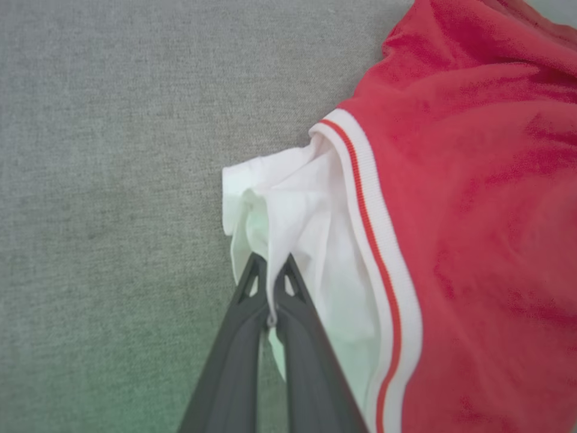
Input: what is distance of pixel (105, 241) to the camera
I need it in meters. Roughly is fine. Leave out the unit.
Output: 0.11
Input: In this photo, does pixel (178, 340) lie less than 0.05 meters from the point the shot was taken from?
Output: no
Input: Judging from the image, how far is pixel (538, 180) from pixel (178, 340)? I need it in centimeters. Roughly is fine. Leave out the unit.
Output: 20
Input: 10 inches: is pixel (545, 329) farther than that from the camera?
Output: no
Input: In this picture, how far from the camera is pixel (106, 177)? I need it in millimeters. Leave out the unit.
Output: 121
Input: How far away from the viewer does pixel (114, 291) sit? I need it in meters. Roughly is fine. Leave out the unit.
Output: 0.11
